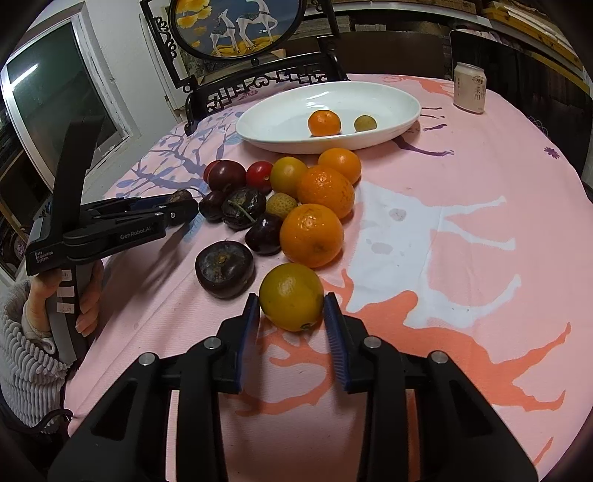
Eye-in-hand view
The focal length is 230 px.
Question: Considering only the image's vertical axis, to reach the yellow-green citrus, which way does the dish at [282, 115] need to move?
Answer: Down

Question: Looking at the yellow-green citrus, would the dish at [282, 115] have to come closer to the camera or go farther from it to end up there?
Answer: Closer

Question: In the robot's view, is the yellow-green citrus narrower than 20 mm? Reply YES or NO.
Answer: NO

